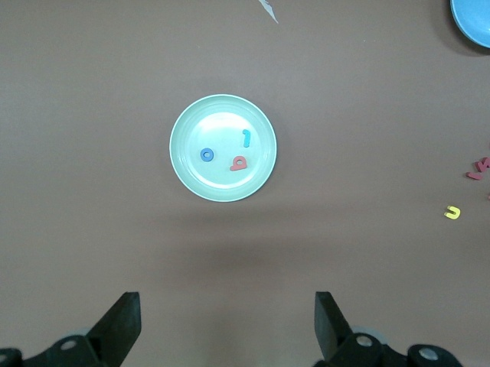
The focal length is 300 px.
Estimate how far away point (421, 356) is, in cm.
9.4
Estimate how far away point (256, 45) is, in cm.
54.4
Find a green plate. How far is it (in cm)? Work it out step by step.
Pixel: (223, 145)
Endpoints: (169, 147), (276, 147)
Apparent size = 276 - 169 = 107 px
True size ≈ 19.7 cm
Depth = focal length × true size / apparent size = 300 × 19.7 / 107 = 55.2 cm
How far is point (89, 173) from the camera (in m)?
0.584
